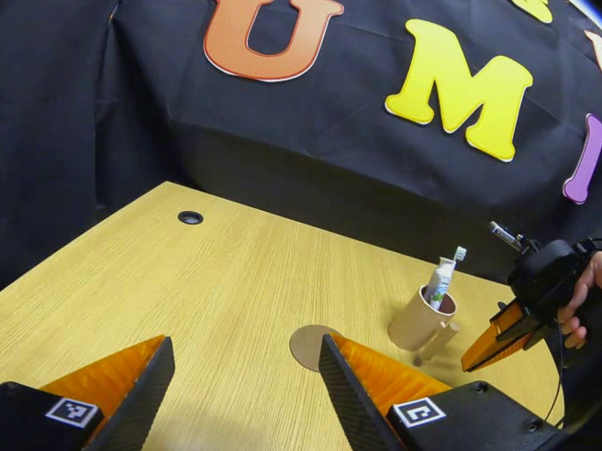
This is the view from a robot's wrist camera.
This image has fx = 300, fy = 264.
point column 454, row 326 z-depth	35.7 centimetres
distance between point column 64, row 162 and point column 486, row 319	112.0 centimetres
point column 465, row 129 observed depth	55.4 centimetres
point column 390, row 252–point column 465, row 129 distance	39.6 centimetres
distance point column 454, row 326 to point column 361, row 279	25.9 centimetres
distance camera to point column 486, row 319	57.4 centimetres
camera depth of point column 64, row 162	53.4 centimetres
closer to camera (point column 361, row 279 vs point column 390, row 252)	Point column 361, row 279
